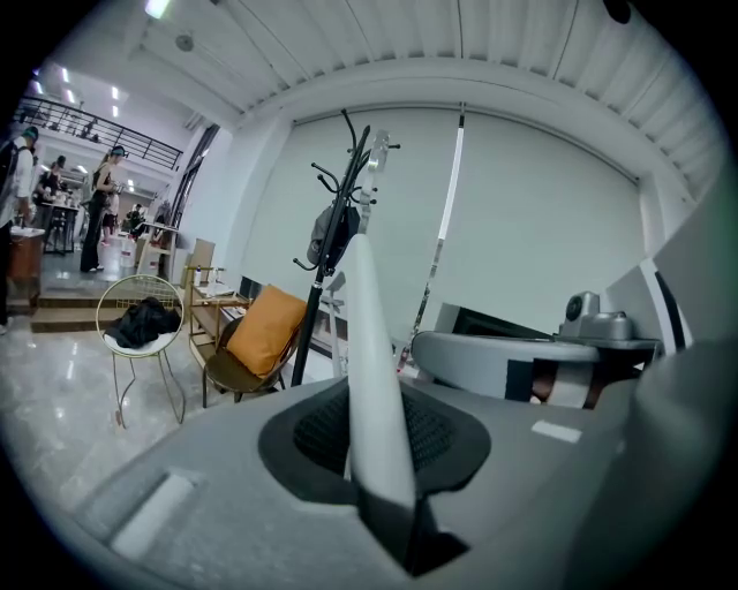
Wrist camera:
> What distance separates point (295, 239) from the camera?
Options: 0.72 m | 1.35 m
1.35 m
> What distance separates point (513, 345) from point (295, 239)?
Options: 1.53 m | 3.10 m | 2.17 m | 4.42 m
1.53 m
> Which is the more distant of point (287, 257) and point (513, 345)?
Options: point (513, 345) | point (287, 257)
point (287, 257)
> Find which of point (528, 297) and point (331, 131) lies farther from the camera.
Options: point (331, 131) | point (528, 297)
point (331, 131)
